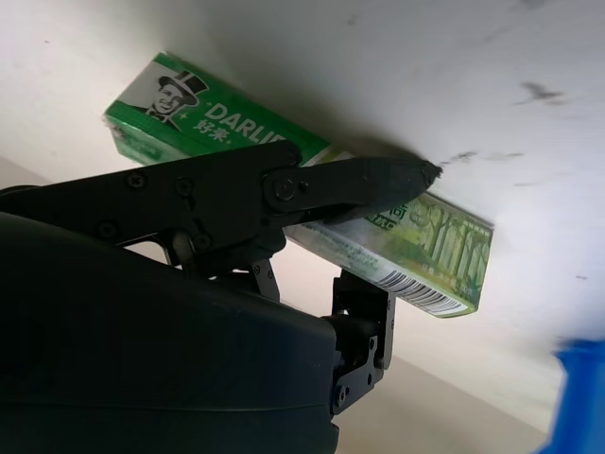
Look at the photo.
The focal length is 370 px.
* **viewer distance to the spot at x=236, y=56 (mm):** 114
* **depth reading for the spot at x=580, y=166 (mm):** 95
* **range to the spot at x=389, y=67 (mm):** 94
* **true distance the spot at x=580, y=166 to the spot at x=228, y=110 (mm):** 101
